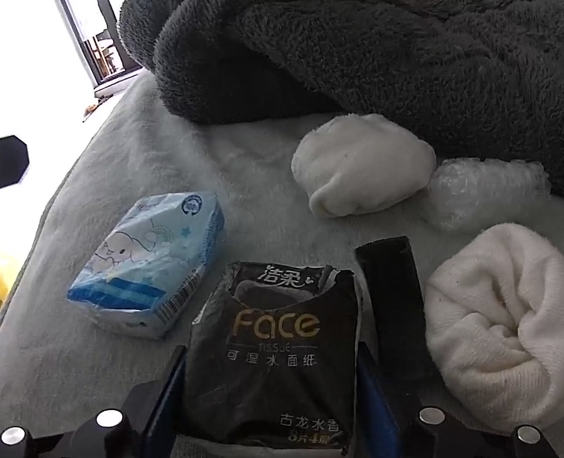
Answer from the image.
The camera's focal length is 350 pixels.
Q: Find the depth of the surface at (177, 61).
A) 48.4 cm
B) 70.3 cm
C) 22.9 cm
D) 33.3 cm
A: C)
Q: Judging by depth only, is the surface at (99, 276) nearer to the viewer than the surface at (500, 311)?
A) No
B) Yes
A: A)
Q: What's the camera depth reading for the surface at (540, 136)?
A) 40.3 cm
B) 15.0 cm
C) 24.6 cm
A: B)
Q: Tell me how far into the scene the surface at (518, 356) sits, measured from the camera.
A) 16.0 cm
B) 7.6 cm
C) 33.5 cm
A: B)
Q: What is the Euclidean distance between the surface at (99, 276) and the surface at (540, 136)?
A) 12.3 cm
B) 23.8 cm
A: B)
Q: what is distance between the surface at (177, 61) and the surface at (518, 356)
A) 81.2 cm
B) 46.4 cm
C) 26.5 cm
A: C)
